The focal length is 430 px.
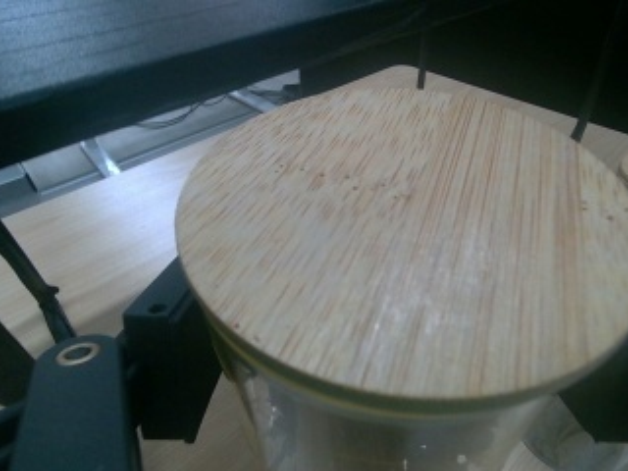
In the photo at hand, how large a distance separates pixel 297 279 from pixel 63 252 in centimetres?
41.6

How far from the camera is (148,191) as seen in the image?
0.463 meters

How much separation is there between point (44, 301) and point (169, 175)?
0.193 metres

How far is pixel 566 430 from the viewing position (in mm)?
208

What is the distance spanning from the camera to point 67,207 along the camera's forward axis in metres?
0.451

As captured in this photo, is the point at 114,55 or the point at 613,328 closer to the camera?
the point at 613,328

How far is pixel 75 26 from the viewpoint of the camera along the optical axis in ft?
0.505

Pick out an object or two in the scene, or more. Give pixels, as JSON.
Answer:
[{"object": "glass jar", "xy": [393, 432]}]

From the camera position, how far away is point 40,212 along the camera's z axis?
44.6 centimetres

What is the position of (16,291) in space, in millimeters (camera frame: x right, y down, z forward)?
(-244, 46, 363)

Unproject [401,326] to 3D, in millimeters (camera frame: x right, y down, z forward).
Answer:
(9, 9, 43)

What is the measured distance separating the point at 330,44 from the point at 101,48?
0.248 feet

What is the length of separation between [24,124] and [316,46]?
3.67 inches

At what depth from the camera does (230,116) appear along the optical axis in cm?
214.3

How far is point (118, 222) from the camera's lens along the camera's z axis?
16.67 inches

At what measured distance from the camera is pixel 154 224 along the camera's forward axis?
41.8 cm

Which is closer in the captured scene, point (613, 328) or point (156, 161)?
point (613, 328)

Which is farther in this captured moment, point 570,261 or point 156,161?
point 156,161
